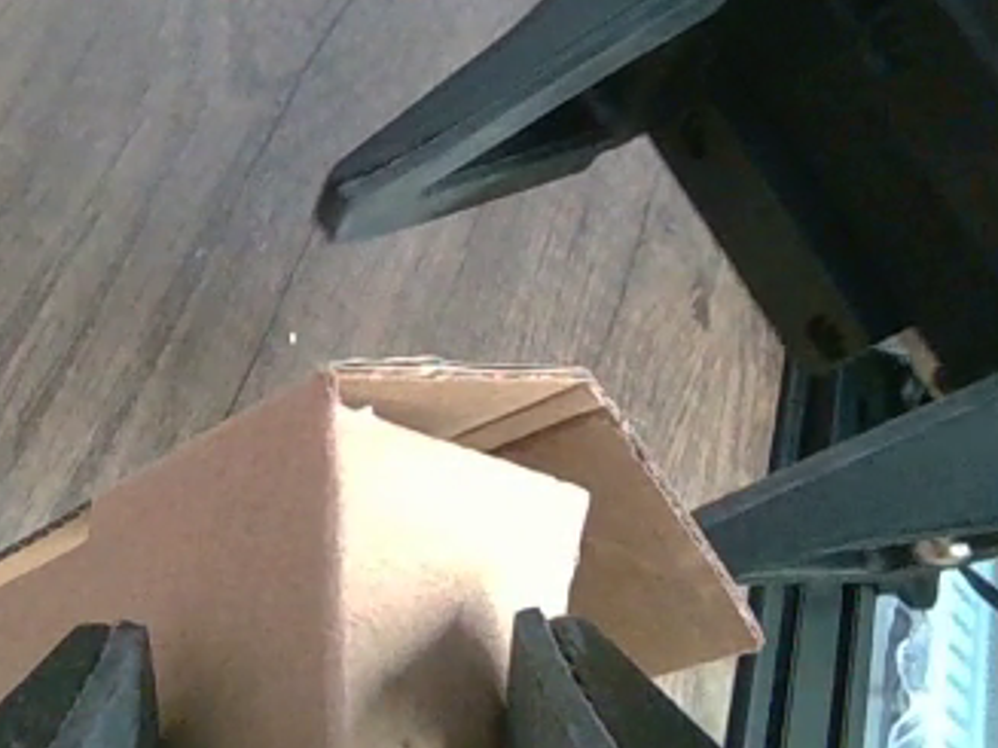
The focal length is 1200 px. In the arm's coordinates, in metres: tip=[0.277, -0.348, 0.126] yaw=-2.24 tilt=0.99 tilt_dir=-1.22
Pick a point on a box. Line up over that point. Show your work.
Box: pixel (328, 566)
Spot straight below the gripper: (331, 693)
Gap right in the picture ≈ -0.010 m
Gap up in the picture ≈ 0.009 m
Picture right, in the arm's axes = (cos(yaw), sin(yaw)) = (cos(-2.24), sin(-2.24)) = (-0.620, -0.784)
Picture up, in the arm's axes = (-sin(yaw), cos(yaw)) = (0.784, -0.620)
Move = gap right * picture right + gap up * picture up = -0.010 * (-0.620, -0.784) + 0.009 * (0.784, -0.620) = (0.013, 0.002) m
Target = tip + move = (0.277, -0.348) + (0.013, 0.002) = (0.290, -0.346) m
Length of the move = sqrt(0.013^2 + 0.002^2) = 0.013 m
Already lined up (within 0.02 m)? 0.013 < 0.02, so yes
